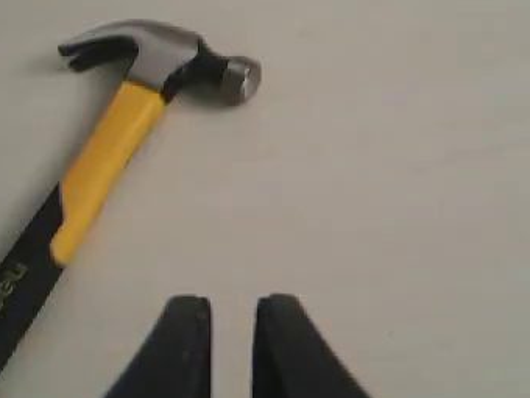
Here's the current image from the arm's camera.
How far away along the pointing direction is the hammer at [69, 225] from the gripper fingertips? Around 23.7 centimetres.
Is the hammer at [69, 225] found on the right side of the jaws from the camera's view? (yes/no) No.
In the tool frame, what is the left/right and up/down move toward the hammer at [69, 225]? Left 7.7 centimetres; down 9.6 centimetres.
